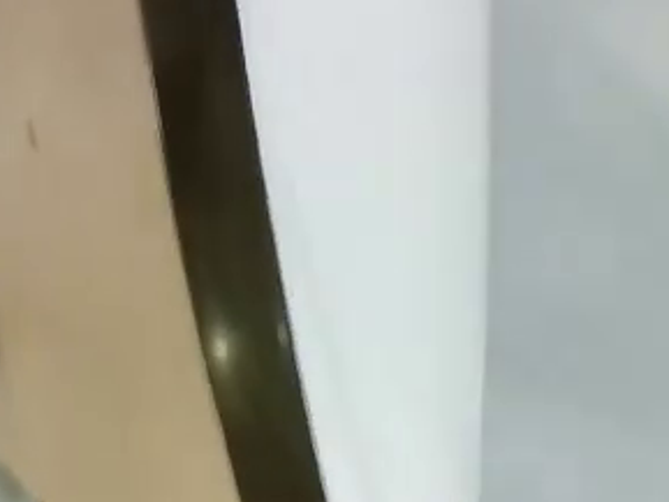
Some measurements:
<question>How do the spot at <237, 72> and the spot at <572, 500> compare, which is closer to the camera?</question>
<answer>The spot at <572, 500>.</answer>
<question>Would you say the spot at <341, 422> sits under 0.2 m away from the camera? Yes or no?</question>
<answer>No.</answer>
<question>In three-dimensional space, how far apart are the spot at <373, 470> and the spot at <341, 422>, in m?</question>
<answer>0.021 m.</answer>
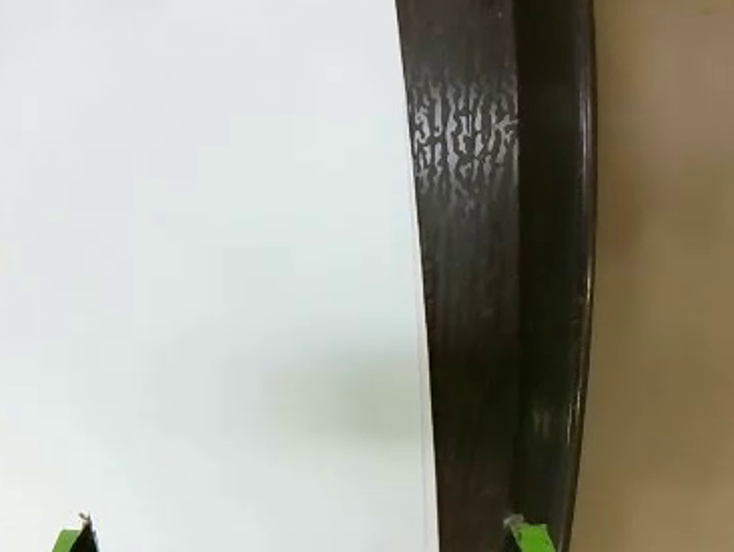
<question>How do the spot at <576, 47> and the spot at <329, 542> compare, which is closer to the camera?</question>
<answer>The spot at <576, 47>.</answer>
<question>Would you say the spot at <524, 484> sits under 0.08 m away from the camera? Yes or no?</question>
<answer>No.</answer>
<question>In three-dimensional space, how far apart are the spot at <542, 418> and the spot at <576, 47>, in m?</question>
<answer>0.090 m.</answer>
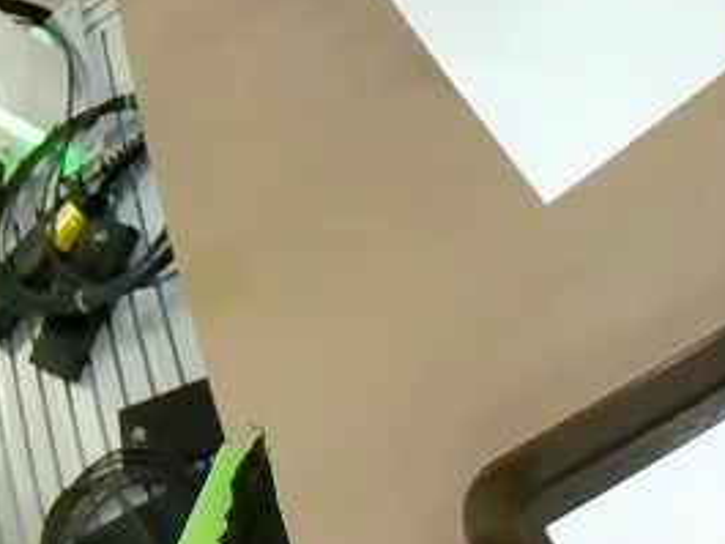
<question>How do the spot at <91, 389> and the spot at <548, 170> compare, which is closer to the camera?</question>
<answer>The spot at <548, 170>.</answer>
<question>Would you say the spot at <551, 293> sits under 0.8 m away from the camera? Yes or no?</question>
<answer>Yes.</answer>
<question>In three-dimensional space, how far apart are the spot at <321, 384> and the spot at <61, 493>, in m?</question>
<answer>0.349 m.</answer>
